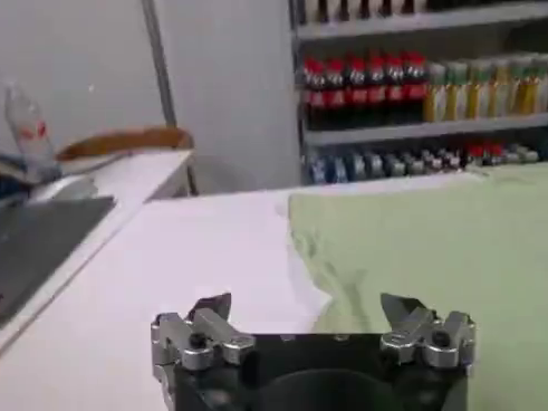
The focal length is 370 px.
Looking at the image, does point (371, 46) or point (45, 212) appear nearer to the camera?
point (45, 212)

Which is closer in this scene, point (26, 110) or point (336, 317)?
point (336, 317)

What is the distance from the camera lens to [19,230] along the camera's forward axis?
1.895 ft

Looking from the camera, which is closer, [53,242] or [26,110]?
[53,242]

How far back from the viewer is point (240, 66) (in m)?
1.798

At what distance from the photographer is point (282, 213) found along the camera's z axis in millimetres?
554

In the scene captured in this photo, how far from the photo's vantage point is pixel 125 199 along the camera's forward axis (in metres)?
0.698

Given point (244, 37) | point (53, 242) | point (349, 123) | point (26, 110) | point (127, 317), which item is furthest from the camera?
point (244, 37)

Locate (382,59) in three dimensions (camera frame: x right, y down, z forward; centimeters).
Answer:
(39.6, -53.0, 133.3)

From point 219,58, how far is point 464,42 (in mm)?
1109

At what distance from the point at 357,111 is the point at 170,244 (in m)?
1.022

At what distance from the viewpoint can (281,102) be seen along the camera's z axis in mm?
1842

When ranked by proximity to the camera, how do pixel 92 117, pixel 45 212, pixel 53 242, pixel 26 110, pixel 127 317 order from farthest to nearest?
pixel 92 117 → pixel 26 110 → pixel 45 212 → pixel 53 242 → pixel 127 317

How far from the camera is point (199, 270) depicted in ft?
1.398

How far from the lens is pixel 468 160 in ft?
4.548

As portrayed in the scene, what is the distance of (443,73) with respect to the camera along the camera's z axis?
50.01 inches

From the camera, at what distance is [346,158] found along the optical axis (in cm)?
152.3

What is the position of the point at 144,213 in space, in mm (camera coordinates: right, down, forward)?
(-213, 14, 616)

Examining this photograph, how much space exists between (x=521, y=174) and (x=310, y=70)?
89.4 cm

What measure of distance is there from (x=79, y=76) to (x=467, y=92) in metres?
1.757

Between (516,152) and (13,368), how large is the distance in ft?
5.340

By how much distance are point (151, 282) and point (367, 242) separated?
0.255 metres

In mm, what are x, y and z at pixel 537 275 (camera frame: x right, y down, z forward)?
(254, 67, 343)
